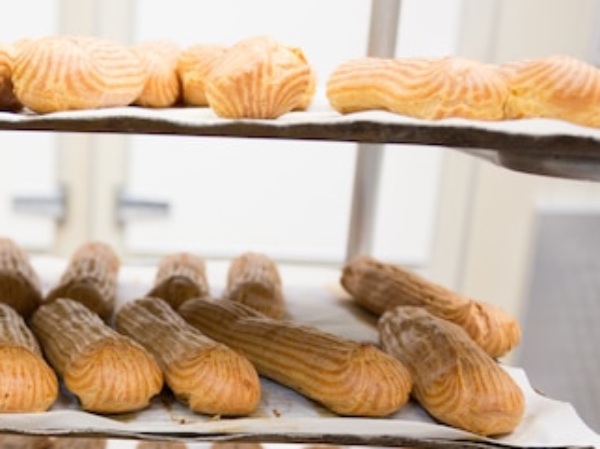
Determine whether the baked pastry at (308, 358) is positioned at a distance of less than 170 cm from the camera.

yes

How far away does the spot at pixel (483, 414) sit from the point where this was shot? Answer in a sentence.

The spot at pixel (483, 414) sits 83.9 cm from the camera.

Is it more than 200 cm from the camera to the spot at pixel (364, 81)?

no

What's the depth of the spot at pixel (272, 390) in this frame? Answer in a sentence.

The camera's distance to the spot at pixel (272, 390) comes out to 90.0 cm.

